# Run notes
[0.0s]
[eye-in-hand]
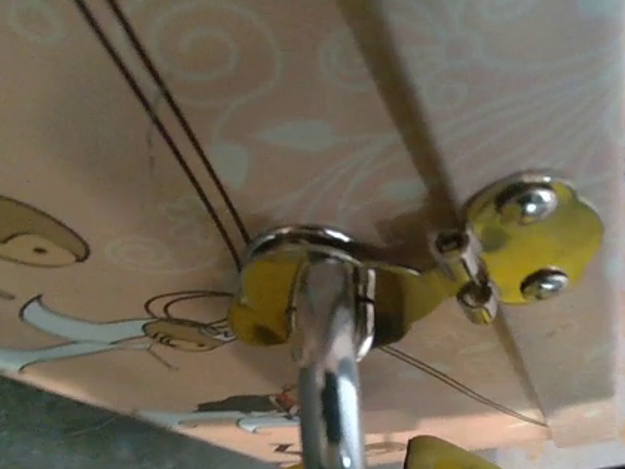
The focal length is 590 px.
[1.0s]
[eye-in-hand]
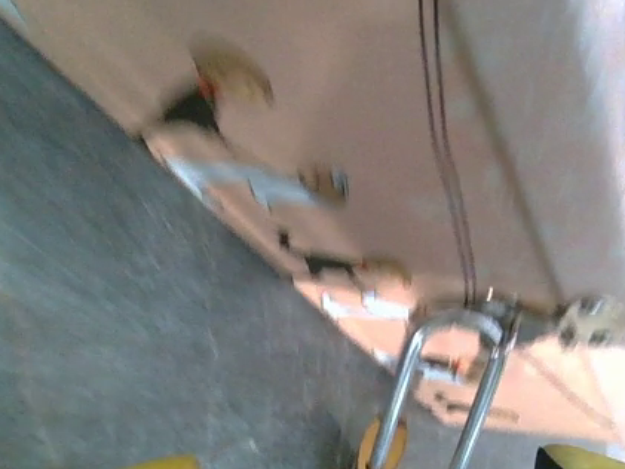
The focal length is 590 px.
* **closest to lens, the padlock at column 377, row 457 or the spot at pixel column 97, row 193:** spot at pixel column 97, row 193
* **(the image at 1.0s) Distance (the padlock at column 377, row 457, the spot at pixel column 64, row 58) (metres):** 0.12
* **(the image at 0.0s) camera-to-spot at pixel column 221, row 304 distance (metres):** 0.08
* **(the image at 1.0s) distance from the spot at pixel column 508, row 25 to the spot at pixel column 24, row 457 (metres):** 0.10
